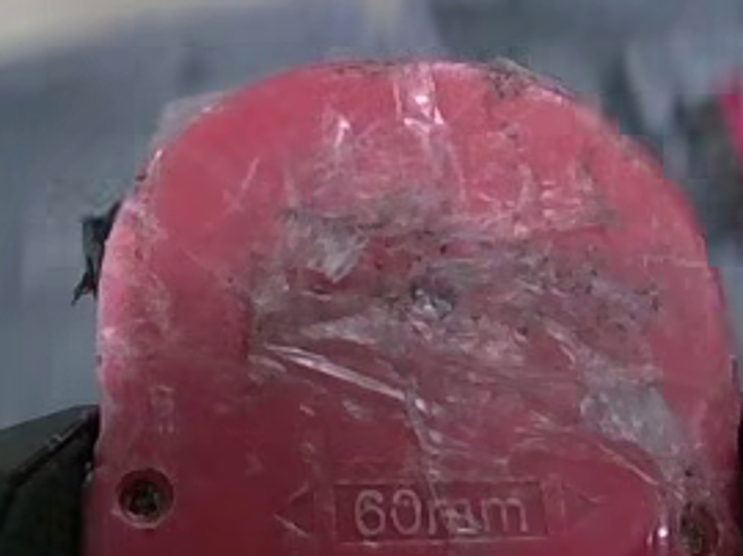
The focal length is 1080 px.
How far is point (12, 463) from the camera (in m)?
0.086
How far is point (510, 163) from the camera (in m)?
0.103
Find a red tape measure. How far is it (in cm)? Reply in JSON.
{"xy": [405, 372], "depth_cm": 9.4}
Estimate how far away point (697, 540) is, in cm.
9.2
